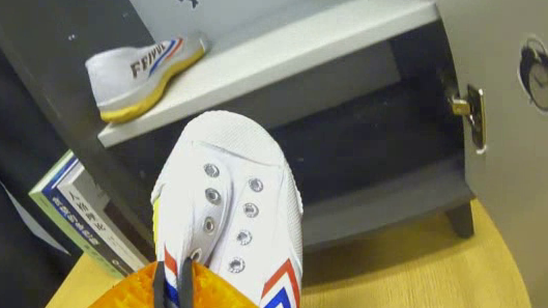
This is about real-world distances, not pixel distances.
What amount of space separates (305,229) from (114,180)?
0.20 m

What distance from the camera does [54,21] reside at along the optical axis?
26.3 cm

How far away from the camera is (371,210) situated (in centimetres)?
32.7

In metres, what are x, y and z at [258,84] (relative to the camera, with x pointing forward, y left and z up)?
(0.260, 0.011, 0.061)

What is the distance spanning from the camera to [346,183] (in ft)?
1.24

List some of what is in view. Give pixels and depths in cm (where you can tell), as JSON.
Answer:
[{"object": "shelf", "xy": [295, 43], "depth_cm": 27.8}, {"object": "white shoe", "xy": [234, 198]}, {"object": "open shoe cabinet", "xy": [88, 11], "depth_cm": 32.7}]

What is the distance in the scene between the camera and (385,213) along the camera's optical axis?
1.034 ft

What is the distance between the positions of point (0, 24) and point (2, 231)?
0.81 metres

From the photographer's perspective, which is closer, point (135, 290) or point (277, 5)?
point (135, 290)

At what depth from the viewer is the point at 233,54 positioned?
0.33m

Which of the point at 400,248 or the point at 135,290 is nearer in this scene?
the point at 135,290

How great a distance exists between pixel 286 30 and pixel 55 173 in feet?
1.29

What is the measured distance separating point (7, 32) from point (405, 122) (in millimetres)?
454

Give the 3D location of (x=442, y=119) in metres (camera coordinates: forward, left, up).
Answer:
(0.386, -0.214, 0.042)

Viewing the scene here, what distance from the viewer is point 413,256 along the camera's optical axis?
0.38 metres

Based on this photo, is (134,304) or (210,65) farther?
(210,65)

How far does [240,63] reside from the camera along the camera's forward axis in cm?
29.1

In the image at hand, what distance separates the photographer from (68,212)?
0.40 m
